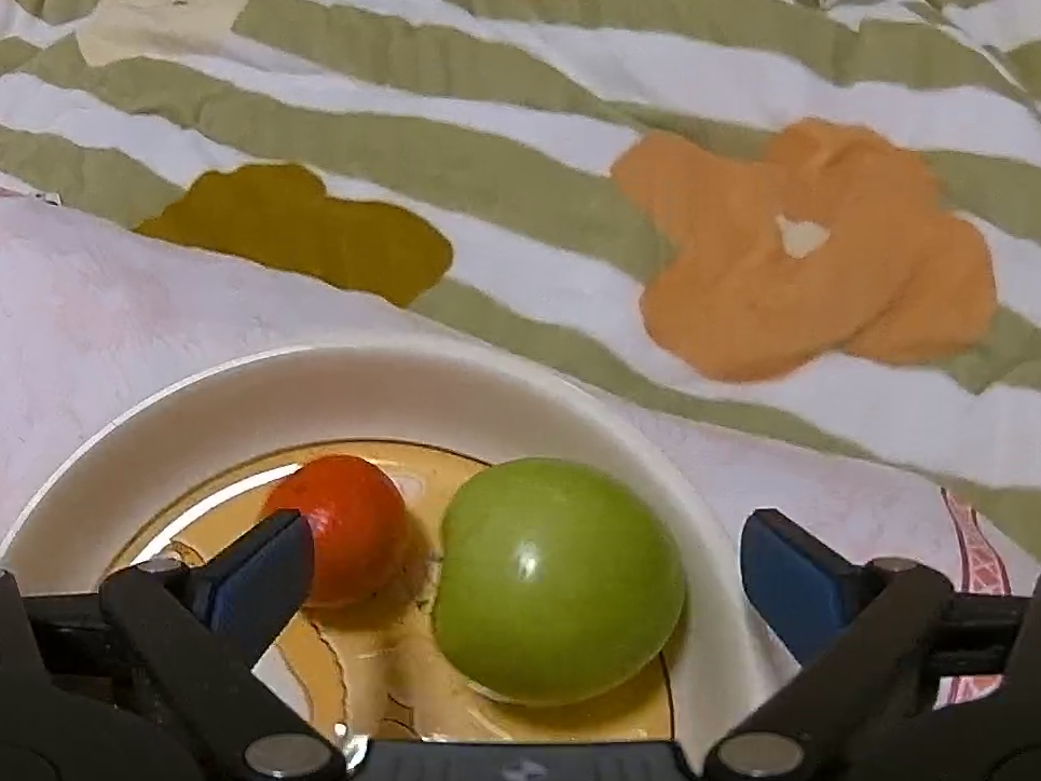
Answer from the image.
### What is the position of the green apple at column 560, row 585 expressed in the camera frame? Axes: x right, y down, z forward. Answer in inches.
(0.3, 1.9, 5.9)

